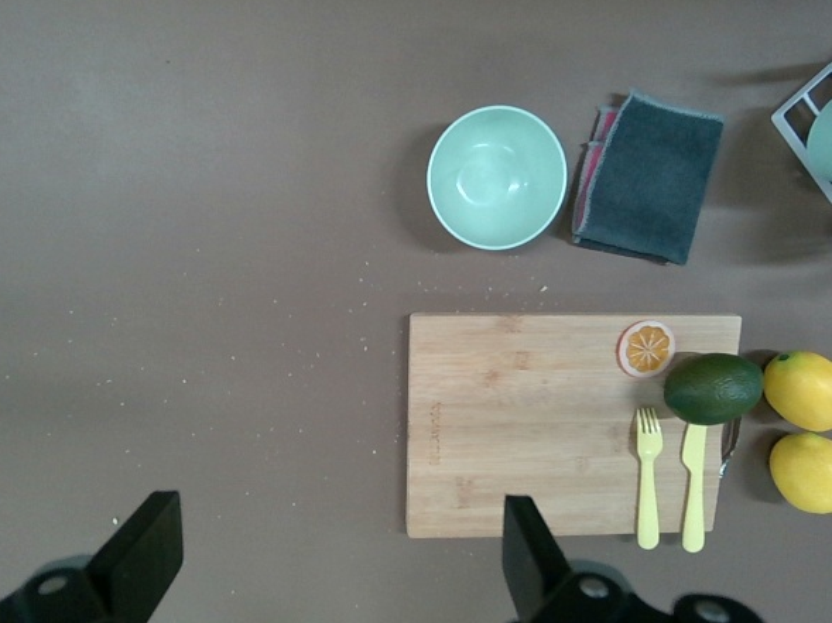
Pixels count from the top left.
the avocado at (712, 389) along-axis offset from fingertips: 31.8 cm
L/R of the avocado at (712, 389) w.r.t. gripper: right
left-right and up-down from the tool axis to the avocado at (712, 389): right by 31.0 cm and down by 5.0 cm
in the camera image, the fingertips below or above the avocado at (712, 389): below
